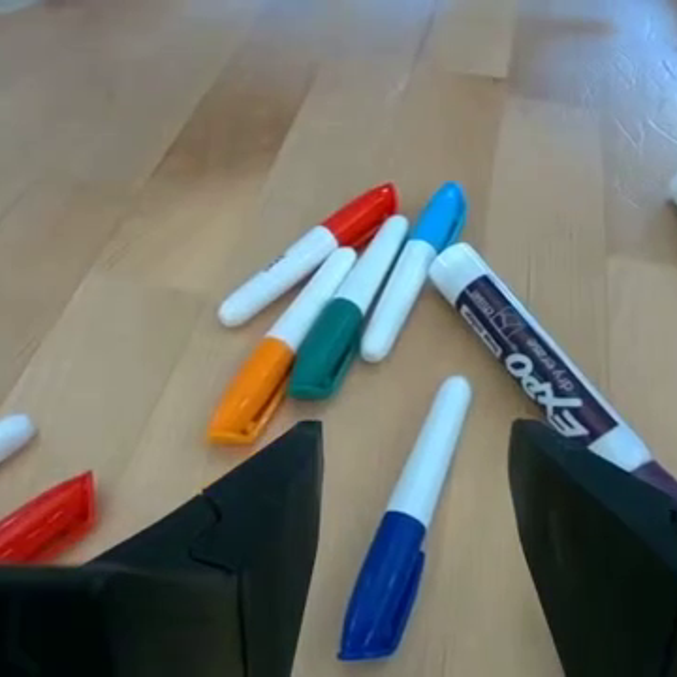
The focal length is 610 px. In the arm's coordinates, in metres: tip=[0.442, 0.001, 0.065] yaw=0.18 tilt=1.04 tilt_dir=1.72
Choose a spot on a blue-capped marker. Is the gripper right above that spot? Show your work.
Blue-capped marker: at (403, 497)
Going straight down, the gripper lands at: (375, 564)
Gap right in the image ≈ 0.008 m
Gap up in the image ≈ 0.019 m
Image right, in the arm's axes = (cos(yaw), sin(yaw)) = (cos(0.18), sin(0.18)) = (0.984, 0.179)
Image up, in the arm's axes = (-sin(yaw), cos(yaw)) = (-0.179, 0.984)
Move = gap right × image right + gap up × image up = 0.008 × (0.984, 0.179) + 0.019 × (-0.179, 0.984) = (0.004, 0.020) m
Goal = tip + move = (0.442, 0.001) + (0.004, 0.020) = (0.446, 0.021) m
Length of the move = √(0.004² + 0.020²) = 0.02040 m
Lined up (within 0.02 m)? 0.02040 ≥ 0.02, so no
